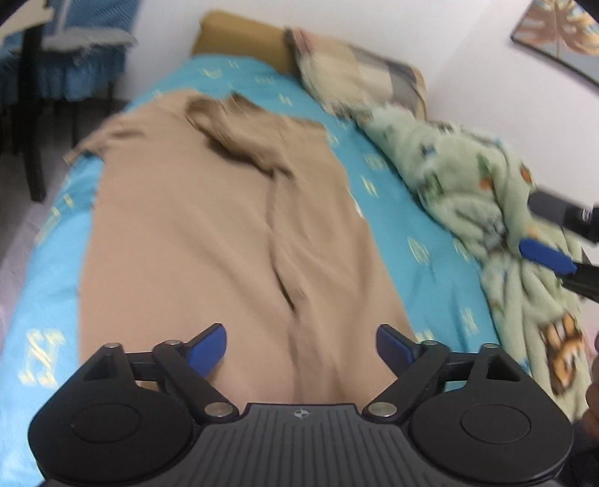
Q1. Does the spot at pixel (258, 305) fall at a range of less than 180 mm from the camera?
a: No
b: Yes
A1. a: No

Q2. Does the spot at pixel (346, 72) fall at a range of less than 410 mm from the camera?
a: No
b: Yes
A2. a: No

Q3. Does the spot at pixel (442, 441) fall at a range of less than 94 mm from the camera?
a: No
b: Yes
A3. b: Yes

